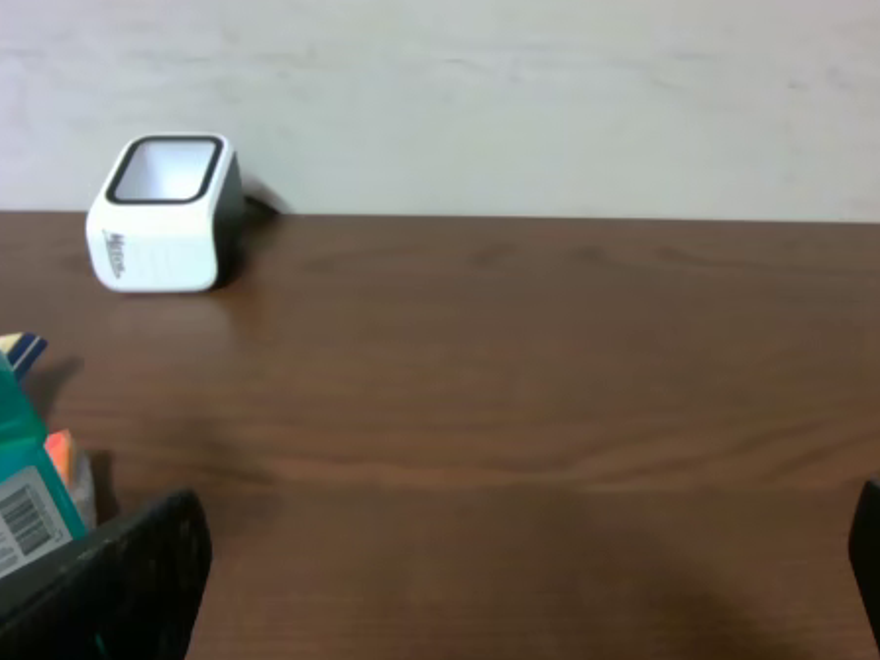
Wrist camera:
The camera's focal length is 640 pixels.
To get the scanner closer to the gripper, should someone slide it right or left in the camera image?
right
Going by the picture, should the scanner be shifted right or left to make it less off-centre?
right
